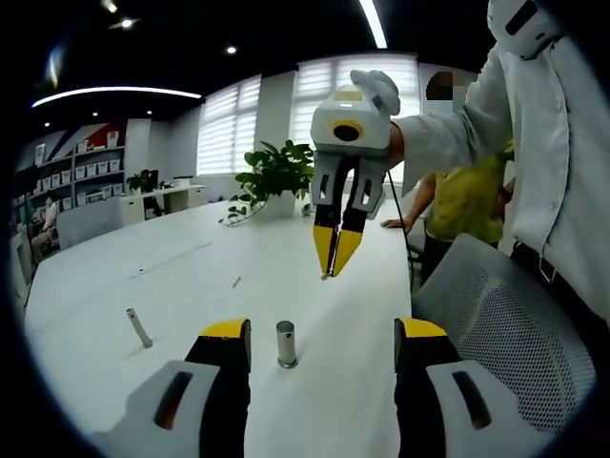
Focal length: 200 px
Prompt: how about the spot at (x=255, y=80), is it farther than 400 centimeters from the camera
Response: Nope

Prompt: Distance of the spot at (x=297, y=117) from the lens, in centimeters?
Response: The camera is 247.6 centimeters from the spot at (x=297, y=117).

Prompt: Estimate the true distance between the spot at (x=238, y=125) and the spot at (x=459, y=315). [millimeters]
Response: Best guess: 3711 millimeters.

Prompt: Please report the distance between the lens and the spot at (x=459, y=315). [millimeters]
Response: Maybe 222 millimeters.

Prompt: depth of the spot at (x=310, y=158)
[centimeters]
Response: Its depth is about 89.6 centimeters.

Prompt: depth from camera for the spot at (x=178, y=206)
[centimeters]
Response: I'd estimate 279.4 centimeters.

